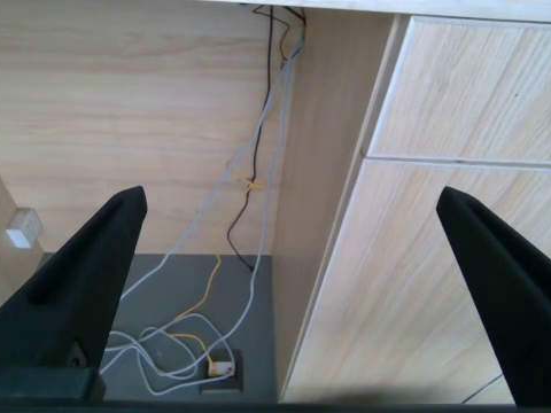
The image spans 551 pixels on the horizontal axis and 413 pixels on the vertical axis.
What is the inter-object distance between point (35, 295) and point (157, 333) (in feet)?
3.453

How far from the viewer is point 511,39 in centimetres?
28.5

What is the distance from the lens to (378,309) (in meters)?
0.552

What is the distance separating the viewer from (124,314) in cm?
108.2

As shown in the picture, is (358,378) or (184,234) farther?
(184,234)

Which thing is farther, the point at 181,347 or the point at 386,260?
the point at 181,347

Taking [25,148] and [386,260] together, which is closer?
[386,260]

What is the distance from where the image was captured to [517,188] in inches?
15.36

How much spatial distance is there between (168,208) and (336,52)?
740 mm

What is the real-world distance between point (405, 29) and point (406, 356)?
1.822 feet

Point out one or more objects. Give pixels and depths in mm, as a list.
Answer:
- cabinet [474, 103]: 321 mm

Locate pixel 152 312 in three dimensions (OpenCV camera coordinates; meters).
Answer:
(-0.346, 0.301, 1.082)

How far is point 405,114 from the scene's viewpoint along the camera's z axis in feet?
1.069

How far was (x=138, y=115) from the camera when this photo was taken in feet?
2.864

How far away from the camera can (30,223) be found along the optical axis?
103.6cm

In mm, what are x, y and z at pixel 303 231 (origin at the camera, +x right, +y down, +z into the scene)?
(47, 43, 644)

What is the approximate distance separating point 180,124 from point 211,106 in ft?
0.294

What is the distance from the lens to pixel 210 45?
76.7cm
